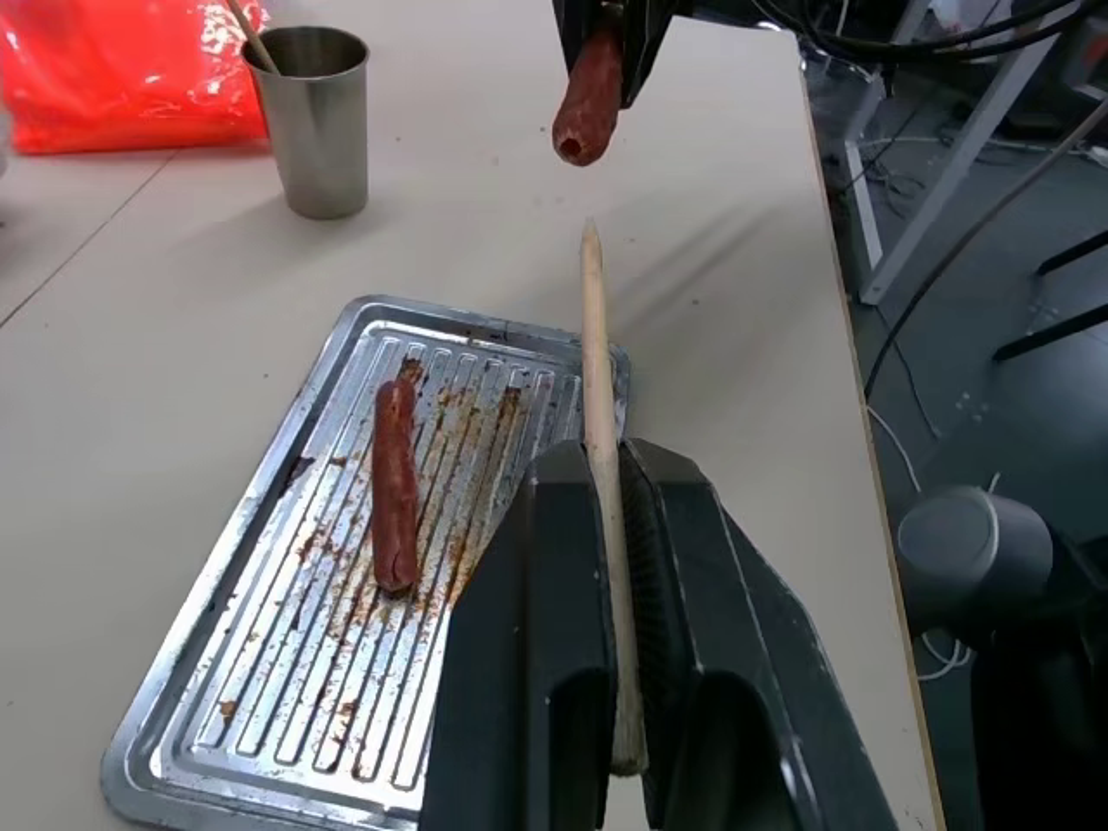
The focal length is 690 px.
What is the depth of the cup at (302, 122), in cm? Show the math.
Physical size ~ 5.1 cm
Edges: (267, 122), (366, 122)
Size in the image = 366 - 267 = 99 px
Distance = focal length * physical size / size in the image = 690 * 5.1 / 99 = 35.5 cm
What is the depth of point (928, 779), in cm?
23.9
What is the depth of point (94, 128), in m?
0.42
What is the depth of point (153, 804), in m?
0.20
